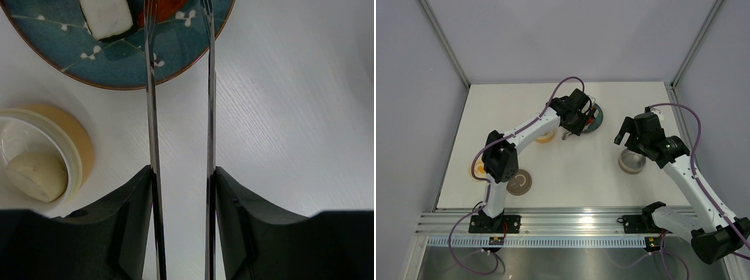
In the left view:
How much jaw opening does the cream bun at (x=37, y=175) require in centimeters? 5.6 centimeters
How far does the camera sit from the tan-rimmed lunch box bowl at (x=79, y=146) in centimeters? 23.9 centimeters
